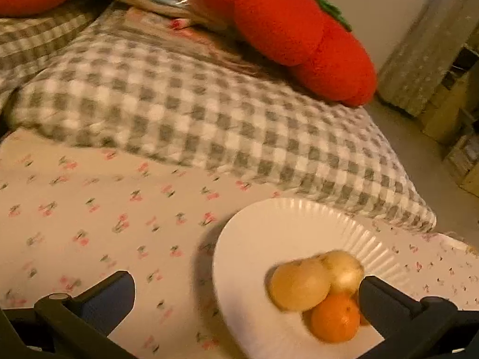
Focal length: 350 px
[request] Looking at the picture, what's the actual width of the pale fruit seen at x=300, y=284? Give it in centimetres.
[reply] 5.3
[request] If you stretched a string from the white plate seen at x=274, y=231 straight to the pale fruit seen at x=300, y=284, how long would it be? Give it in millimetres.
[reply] 70
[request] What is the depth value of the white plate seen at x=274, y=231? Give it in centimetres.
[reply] 32.6
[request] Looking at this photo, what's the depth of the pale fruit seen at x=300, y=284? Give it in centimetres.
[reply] 27.0
